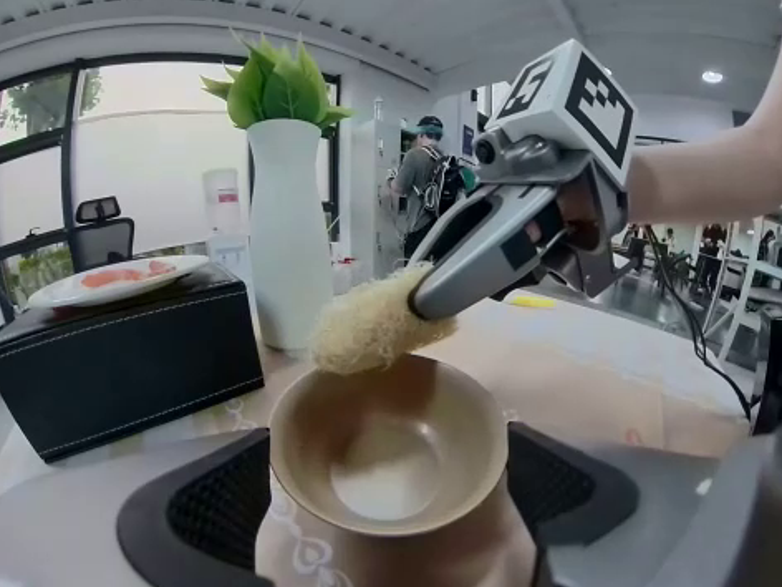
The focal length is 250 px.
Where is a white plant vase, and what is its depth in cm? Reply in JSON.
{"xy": [289, 232], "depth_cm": 22.9}
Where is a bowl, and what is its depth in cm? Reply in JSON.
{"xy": [395, 450], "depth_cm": 14.4}
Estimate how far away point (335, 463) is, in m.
0.133
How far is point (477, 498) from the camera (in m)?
0.081
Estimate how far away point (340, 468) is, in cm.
13.1
